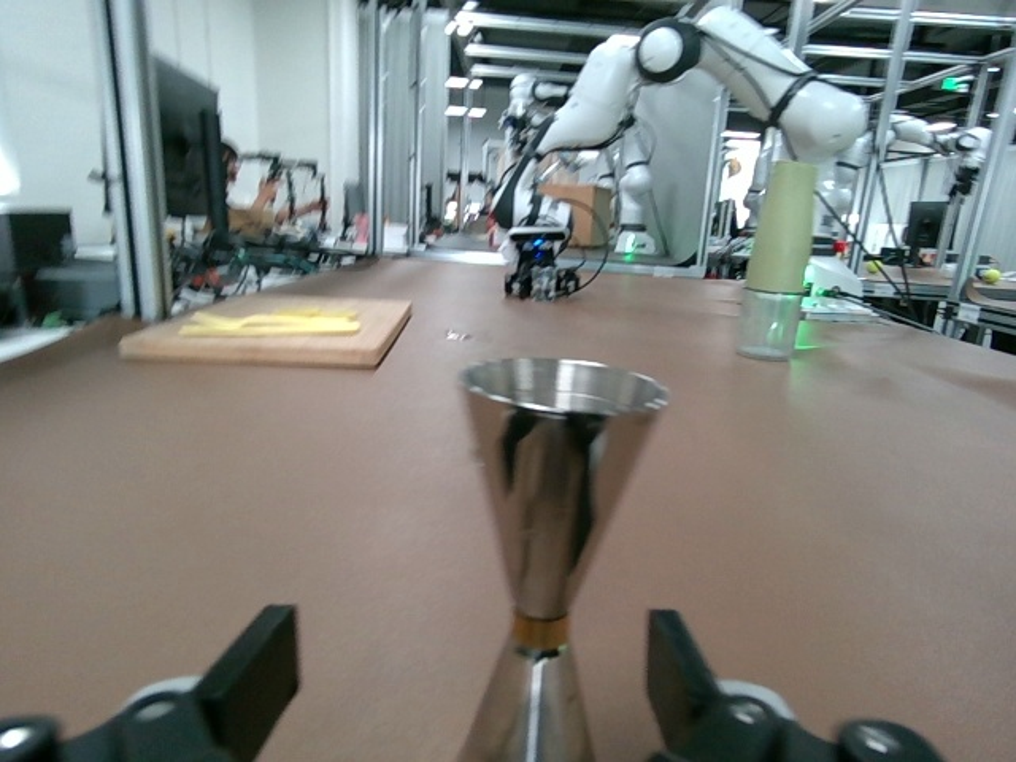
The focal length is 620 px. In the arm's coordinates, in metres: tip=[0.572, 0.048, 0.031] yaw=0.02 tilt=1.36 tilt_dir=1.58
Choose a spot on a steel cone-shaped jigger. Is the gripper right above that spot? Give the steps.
Steel cone-shaped jigger: pixel (562, 427)
Where the gripper would land: (474, 620)
Error right in the picture: about 0.019 m
Error up in the picture: about -0.013 m, ignoring height (the point only appears above the landing spot because of the viewpoint)
Picture right, in the arm's axes = (cos(yaw), sin(yaw)) = (cos(0.02), sin(0.02)) = (1.000, 0.020)
Picture up, in the arm's axes = (-sin(yaw), cos(yaw)) = (-0.020, 1.000)
Move = error right * picture right + error up * picture up = 0.019 * (1.000, 0.020) + (-0.013) * (-0.020, 1.000) = (0.019, -0.013) m
Goal = tip + move = (0.572, 0.048) + (0.019, -0.013) = (0.591, 0.035) m
Distance to move = sqrt(0.019^2 + (-0.013)^2) = 0.023 m
Lined up (within 0.02 m)? 0.023 >= 0.02, so no
